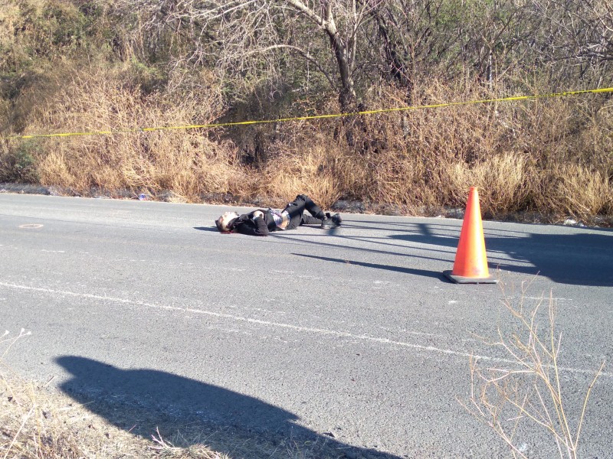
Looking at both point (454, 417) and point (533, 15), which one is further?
point (533, 15)

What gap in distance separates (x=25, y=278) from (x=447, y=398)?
540 cm

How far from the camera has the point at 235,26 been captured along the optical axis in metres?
18.9

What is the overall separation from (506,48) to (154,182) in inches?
412

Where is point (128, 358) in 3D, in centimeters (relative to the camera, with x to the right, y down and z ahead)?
(-136, 99, 484)

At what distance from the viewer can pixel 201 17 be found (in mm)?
18312

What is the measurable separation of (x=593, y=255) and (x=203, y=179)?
1147cm

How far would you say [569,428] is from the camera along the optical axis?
364 cm

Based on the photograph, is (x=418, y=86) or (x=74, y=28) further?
(x=74, y=28)

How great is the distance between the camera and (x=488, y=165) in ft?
43.8

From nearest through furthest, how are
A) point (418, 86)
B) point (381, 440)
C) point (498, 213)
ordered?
1. point (381, 440)
2. point (498, 213)
3. point (418, 86)

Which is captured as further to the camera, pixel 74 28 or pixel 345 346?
pixel 74 28

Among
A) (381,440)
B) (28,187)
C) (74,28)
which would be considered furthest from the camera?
(74,28)

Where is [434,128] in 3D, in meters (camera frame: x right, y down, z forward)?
(2.87, -2.29, 14.30)

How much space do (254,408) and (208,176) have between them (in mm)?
13800

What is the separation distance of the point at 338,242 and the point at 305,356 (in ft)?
15.8

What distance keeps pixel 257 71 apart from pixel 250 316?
51.2 ft

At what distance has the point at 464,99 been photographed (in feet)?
47.4

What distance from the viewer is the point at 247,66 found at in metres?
19.5

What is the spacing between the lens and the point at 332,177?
15391 millimetres

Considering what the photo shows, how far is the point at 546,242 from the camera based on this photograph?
30.7 ft

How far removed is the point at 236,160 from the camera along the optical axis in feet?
60.1

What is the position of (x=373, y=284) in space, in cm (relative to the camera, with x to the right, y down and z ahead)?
(72, 60, 684)
